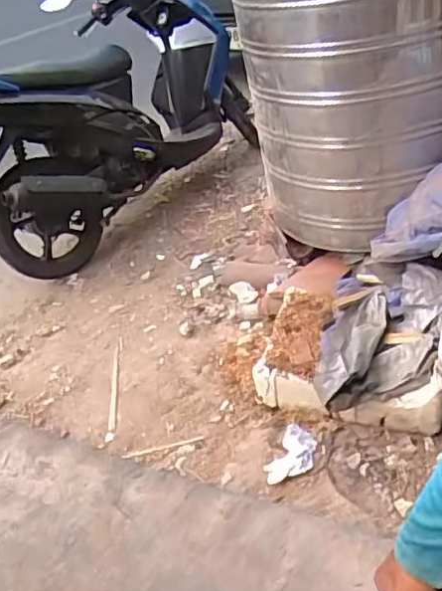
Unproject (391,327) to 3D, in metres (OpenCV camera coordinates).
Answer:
(0.503, 0.093, 1.775)

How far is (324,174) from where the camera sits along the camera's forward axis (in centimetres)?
201.6

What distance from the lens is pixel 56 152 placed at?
2.452 meters

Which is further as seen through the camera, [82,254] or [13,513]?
[82,254]

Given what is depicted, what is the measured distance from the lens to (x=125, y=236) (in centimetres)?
282.6

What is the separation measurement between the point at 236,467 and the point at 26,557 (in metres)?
0.546

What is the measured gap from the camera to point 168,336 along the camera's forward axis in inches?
85.84

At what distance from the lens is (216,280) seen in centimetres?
241.0

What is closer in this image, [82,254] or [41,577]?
[41,577]

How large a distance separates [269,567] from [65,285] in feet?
4.838

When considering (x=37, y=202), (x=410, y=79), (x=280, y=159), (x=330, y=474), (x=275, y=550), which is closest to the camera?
(x=275, y=550)

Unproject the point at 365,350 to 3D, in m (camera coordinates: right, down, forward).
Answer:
(0.387, 0.146, 1.632)

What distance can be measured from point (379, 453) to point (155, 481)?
23.58 inches

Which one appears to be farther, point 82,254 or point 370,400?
point 82,254

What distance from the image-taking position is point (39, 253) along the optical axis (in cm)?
255.1

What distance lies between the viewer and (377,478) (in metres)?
1.587

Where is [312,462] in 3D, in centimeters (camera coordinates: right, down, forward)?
(24.5, 43.6, 165.5)

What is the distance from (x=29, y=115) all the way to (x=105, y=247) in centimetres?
68.2

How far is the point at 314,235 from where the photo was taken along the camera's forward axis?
2.214 metres

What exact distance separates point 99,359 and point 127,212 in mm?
910

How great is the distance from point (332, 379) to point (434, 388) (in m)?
0.259

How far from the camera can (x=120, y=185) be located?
8.672 ft

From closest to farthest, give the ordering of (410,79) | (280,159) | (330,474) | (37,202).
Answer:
1. (330,474)
2. (410,79)
3. (280,159)
4. (37,202)
